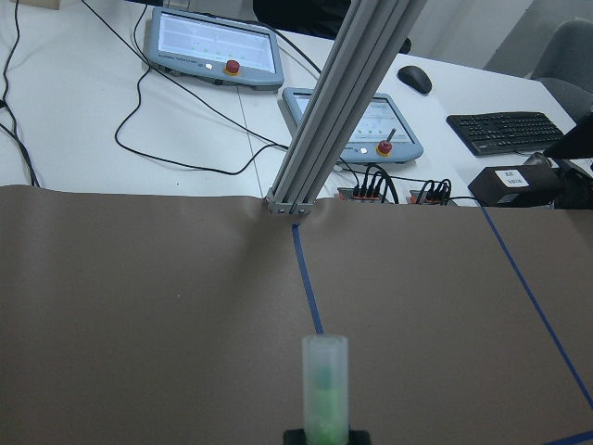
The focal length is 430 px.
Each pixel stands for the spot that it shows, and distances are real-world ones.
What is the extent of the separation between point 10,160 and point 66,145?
0.087 meters

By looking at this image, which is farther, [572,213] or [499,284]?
[572,213]

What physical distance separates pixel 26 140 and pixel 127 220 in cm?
30.5

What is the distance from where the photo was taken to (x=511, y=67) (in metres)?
2.144

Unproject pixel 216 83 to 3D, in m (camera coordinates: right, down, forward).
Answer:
(-0.177, -0.311, 0.952)

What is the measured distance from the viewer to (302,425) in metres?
0.471

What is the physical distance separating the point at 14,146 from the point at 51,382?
1.462 feet

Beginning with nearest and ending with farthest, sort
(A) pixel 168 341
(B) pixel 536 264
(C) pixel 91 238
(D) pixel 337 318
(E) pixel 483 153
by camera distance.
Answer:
(A) pixel 168 341 → (C) pixel 91 238 → (D) pixel 337 318 → (B) pixel 536 264 → (E) pixel 483 153

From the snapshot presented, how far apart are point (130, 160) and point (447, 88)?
3.180ft

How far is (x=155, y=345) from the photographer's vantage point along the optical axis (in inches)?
18.58

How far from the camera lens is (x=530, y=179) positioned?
1007mm

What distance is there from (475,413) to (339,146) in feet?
1.258

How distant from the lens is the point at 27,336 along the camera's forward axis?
0.436m

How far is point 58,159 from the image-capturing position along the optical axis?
70.3 cm

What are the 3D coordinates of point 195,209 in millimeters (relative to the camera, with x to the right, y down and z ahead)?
(-141, -21, 597)

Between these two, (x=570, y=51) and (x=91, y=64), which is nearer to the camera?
(x=91, y=64)

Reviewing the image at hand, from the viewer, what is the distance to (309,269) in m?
0.599

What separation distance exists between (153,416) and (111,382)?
55 mm

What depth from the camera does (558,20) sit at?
6.419 feet

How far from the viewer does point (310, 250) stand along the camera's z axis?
620 mm

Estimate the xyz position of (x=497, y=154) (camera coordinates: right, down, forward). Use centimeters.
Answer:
(53.8, -18.8, 115.4)

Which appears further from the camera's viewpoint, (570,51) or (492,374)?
(570,51)

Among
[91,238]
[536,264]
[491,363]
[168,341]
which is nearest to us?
[168,341]
